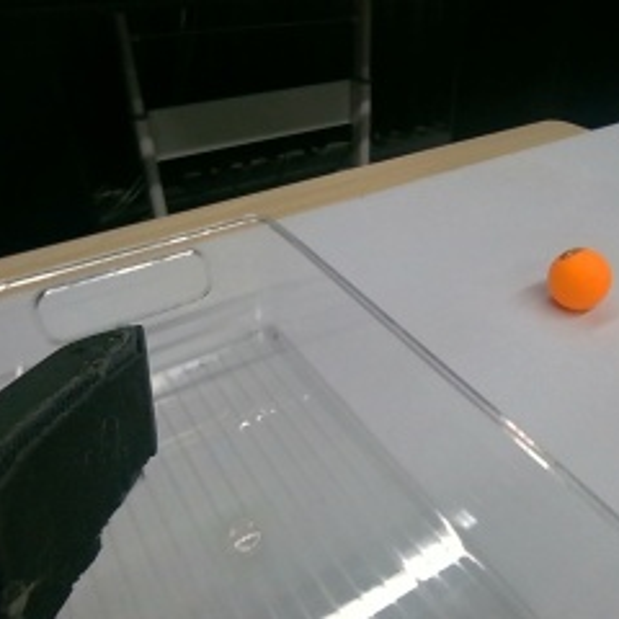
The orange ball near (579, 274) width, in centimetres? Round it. 4 cm
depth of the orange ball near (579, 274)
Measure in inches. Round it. 14 in
